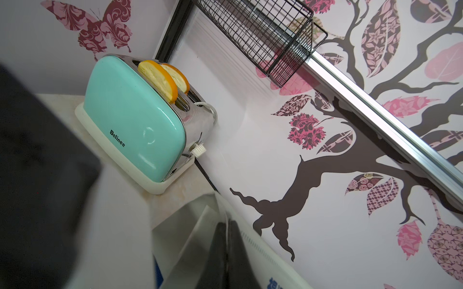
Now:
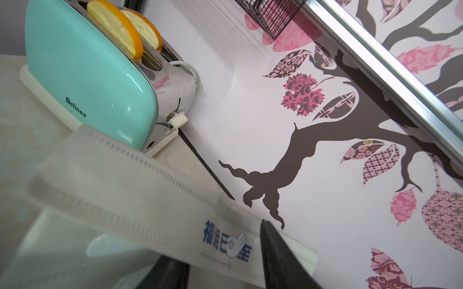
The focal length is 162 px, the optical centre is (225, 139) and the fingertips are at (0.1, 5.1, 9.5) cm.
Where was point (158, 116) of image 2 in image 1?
[184, 148]
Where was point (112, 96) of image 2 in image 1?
[149, 131]
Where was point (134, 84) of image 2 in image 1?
[169, 123]
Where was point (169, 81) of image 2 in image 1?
[194, 118]
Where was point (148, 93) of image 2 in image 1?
[179, 129]
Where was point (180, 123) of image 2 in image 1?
[200, 153]
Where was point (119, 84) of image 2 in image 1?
[157, 122]
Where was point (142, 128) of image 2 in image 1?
[169, 157]
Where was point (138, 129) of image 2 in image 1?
[167, 158]
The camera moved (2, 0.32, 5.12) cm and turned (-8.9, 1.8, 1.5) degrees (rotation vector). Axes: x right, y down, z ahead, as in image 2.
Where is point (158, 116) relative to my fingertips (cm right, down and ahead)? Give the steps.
Match in image 1: (184, 148)
Lens distortion: small
With the camera's turn undone = (184, 148) rotated by (8.9, -1.8, -1.5) degrees = (178, 124)
Parallax in x = 178 - 158 = 20 px
Pixels from centre = 178 - 225 = -47 px
Depth = (focal length × move right - pixels from centre × move ahead) / parallax = (162 × 2 - (-47) × 5.12) / 20 = (324 - (-240.64)) / 20 = 564.64 / 20 = 28.2 cm
Right of the camera ≈ -11.7 cm
Down from the camera ≈ -3.6 cm
Offset = (right, down, depth) - fingertips = (-11.7, -3.6, 28.2) - (0.1, 5.1, 9.5) = (-11.8, -8.7, 18.7) cm
If I closed now, would that point be between the fingertips? no
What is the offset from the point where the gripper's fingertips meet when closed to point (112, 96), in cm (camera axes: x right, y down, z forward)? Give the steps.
Match in image 1: (149, 131)
Lens distortion: small
With the camera's turn undone = (149, 131) rotated by (8.9, -1.8, -1.5) degrees = (141, 107)
Parallax in x = 141 - 112 = 29 px
Pixels from centre = 141 - 225 = -84 px
Depth = (focal length × move right - pixels from centre × move ahead) / parallax = (162 × 2 - (-84) × 5.12) / 29 = (324 - (-430.08)) / 29 = 754.08 / 29 = 26.0 cm
Right of the camera ≈ -18.1 cm
Down from the camera ≈ -6.3 cm
Offset = (right, down, depth) - fingertips = (-18.1, -6.3, 26.0) - (0.1, 5.1, 9.5) = (-18.2, -11.4, 16.5) cm
If I closed now, would that point be between the fingertips? no
